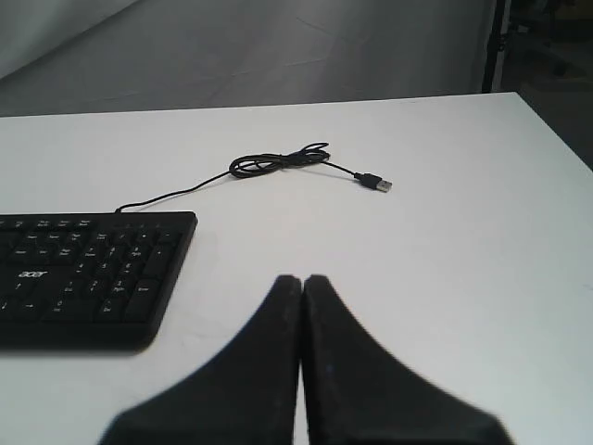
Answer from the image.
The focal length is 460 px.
what's the side-to-side gap from the fingers to the keyboard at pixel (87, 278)
Report lengths in inches. Count right as positive.
-6.3

Distance the end effector must still advance to draw level with the keyboard? Report lengths in inches.
8.4

